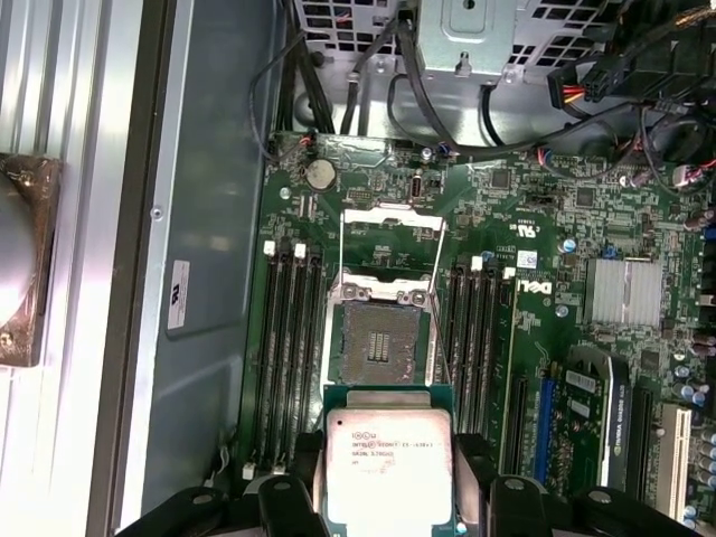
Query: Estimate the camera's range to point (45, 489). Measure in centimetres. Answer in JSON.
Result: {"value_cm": 33.0}
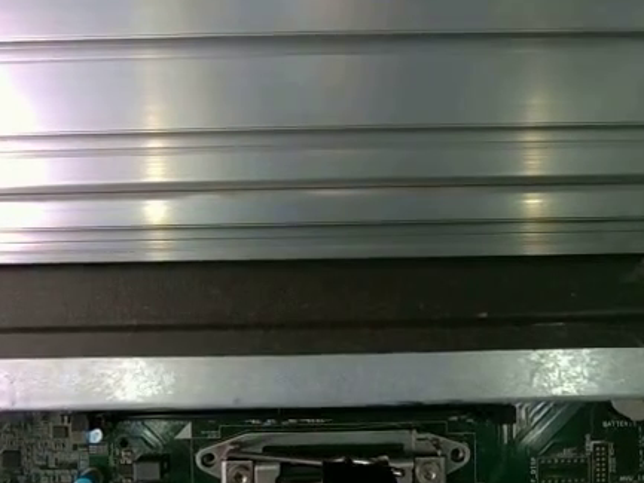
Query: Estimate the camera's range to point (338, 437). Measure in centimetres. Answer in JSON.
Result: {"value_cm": 21.8}
